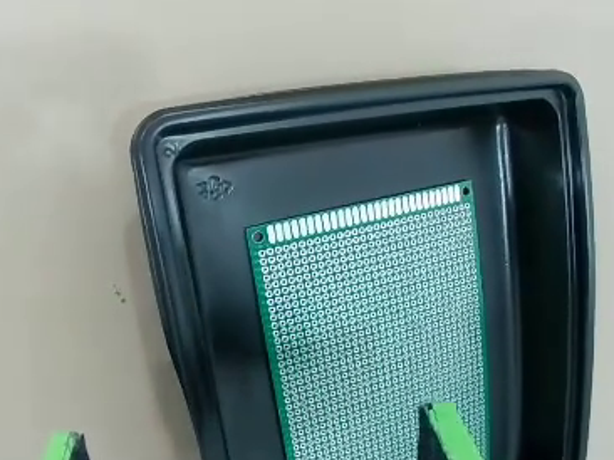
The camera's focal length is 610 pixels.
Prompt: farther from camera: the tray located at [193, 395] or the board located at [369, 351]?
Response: the board

